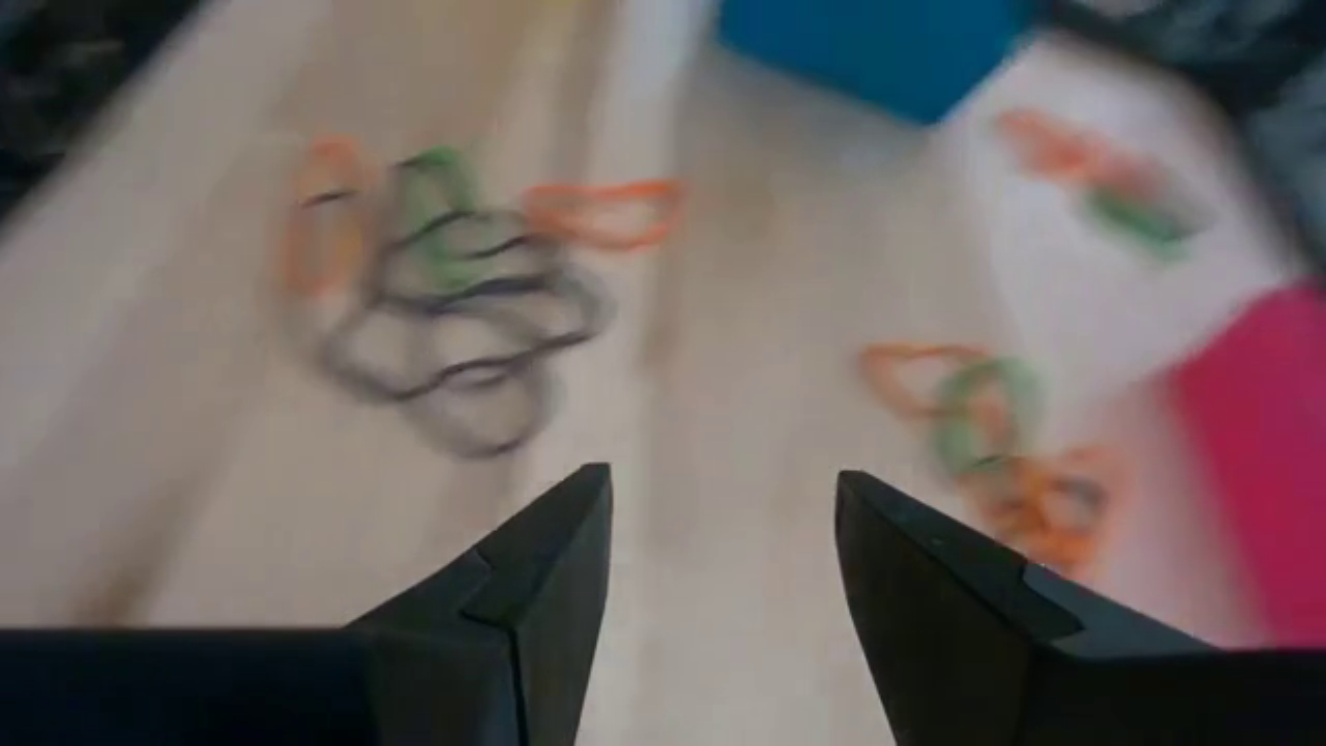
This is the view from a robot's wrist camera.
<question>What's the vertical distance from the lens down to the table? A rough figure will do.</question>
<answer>22 centimetres.</answer>
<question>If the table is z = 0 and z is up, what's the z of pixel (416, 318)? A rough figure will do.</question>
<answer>0 centimetres.</answer>
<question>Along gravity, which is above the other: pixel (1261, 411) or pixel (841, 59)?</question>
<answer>Pixel (1261, 411).</answer>
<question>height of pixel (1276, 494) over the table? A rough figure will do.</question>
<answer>3 centimetres.</answer>
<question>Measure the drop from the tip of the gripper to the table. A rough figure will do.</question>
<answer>13 centimetres.</answer>
